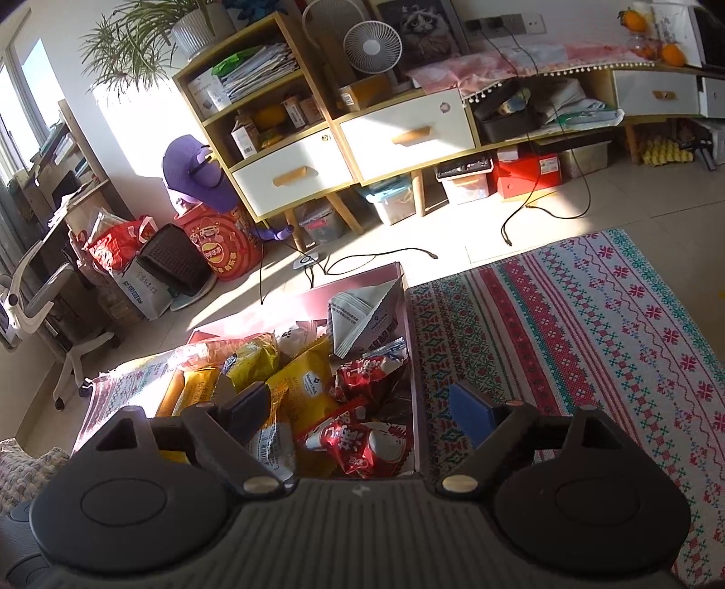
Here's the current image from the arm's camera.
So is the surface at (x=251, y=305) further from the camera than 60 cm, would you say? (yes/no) yes
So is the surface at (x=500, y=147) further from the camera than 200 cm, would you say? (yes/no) no
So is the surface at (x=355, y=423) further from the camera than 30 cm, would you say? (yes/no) no
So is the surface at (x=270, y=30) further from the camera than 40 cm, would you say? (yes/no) yes
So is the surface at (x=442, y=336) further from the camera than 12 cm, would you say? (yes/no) yes
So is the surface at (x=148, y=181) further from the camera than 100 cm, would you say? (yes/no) yes
